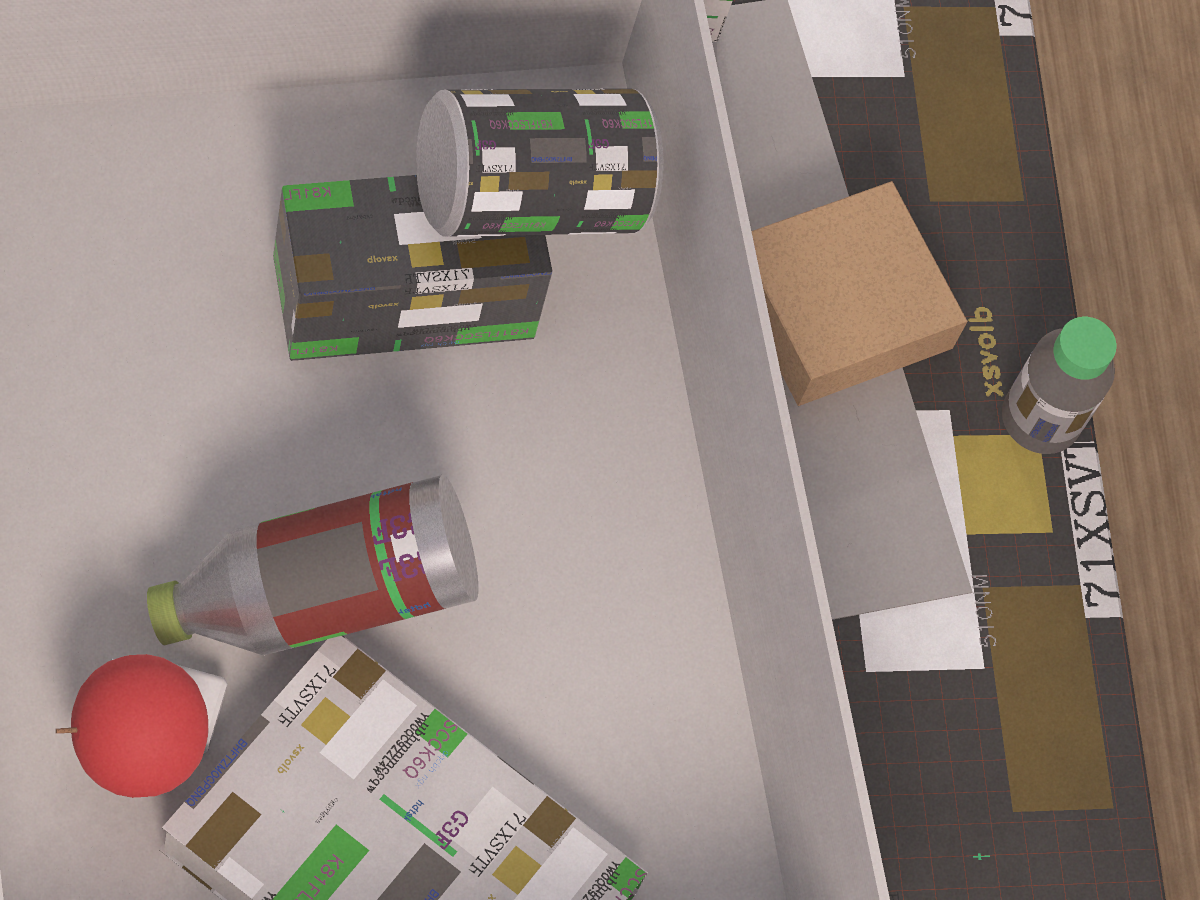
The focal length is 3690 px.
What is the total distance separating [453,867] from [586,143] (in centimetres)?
36.6

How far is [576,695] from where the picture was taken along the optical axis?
6.152 ft

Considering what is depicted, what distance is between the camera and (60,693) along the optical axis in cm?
183.4

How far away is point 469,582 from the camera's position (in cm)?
180.6

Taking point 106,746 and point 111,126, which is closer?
point 106,746

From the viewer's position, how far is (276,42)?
1.946 metres

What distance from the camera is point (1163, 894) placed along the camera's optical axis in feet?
6.184

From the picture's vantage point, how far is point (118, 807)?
181.4 centimetres

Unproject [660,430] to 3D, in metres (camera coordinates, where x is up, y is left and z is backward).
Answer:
(0.010, -0.032, -1.943)

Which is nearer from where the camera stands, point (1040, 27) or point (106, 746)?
point (106, 746)

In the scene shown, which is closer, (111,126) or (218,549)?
(218,549)

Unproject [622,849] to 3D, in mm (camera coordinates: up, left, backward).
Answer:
(-200, -11, -1845)

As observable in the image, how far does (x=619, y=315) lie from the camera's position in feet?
6.454

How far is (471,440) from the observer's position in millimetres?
1924

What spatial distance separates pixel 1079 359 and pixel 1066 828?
0.241 m

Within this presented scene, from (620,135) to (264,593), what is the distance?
11.54 inches

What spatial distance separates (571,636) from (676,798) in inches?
3.94
